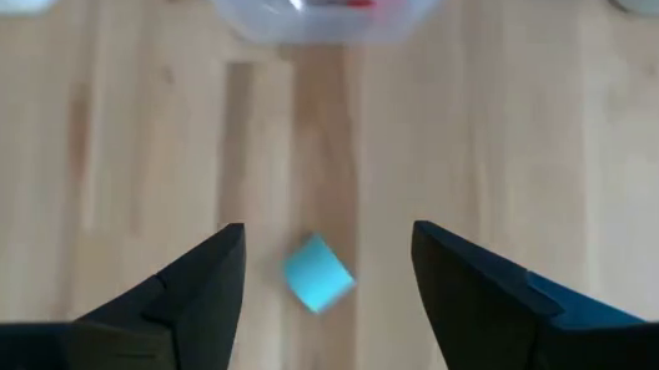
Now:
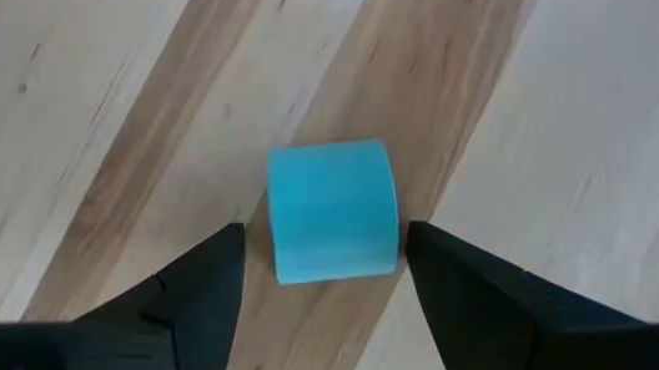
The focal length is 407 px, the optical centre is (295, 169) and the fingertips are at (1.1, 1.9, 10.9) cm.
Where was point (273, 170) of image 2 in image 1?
[288, 266]
